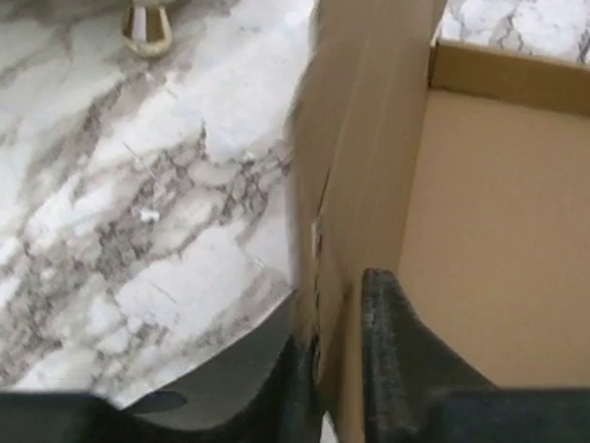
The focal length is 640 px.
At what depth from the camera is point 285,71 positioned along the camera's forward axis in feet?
1.14

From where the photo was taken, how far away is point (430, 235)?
0.29m

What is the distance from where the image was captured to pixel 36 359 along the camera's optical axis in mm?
271

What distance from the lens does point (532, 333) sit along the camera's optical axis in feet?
0.88

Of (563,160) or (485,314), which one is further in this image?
(563,160)

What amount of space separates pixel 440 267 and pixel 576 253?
0.220ft

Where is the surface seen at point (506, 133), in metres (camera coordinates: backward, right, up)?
(-0.324, 0.112, 0.047)

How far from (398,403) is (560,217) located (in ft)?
0.83

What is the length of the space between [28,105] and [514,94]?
253 mm

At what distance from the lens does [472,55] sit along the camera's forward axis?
1.030ft

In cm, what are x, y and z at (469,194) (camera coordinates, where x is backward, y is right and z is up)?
(-30.5, 8.6, 1.3)

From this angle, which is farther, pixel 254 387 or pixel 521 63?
pixel 521 63

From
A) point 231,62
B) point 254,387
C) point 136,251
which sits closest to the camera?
point 254,387

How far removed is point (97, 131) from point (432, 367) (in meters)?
0.28

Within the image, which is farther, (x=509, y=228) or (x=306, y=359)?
(x=509, y=228)

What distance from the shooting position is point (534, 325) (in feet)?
0.89

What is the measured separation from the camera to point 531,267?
28.5cm

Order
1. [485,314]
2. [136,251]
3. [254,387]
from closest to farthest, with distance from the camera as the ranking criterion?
[254,387], [485,314], [136,251]

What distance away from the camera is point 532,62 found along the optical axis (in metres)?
0.31

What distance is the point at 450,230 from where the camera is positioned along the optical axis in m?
0.29

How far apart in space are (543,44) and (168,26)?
21.4cm

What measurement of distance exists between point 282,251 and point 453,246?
0.261 feet

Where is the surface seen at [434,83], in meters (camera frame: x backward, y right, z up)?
(-0.333, 0.075, 0.074)
